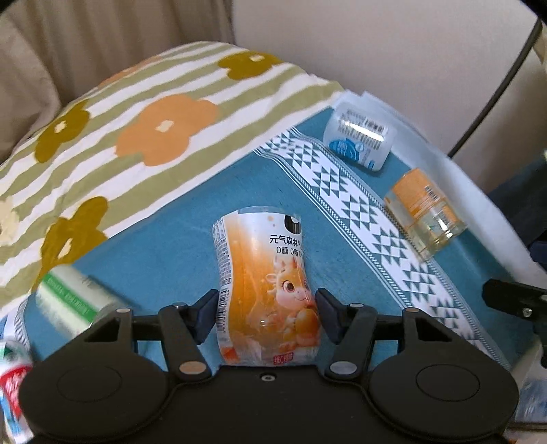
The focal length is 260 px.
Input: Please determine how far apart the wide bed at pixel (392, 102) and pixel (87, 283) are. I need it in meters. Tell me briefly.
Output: I can't tell, because I don't see any wide bed.
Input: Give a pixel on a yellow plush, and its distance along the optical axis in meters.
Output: I can't see the yellow plush here.
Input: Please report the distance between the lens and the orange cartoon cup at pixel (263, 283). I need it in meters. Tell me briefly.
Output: Looks like 0.123 m.
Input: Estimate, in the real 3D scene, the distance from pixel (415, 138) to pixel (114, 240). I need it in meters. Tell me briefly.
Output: roughly 0.377 m
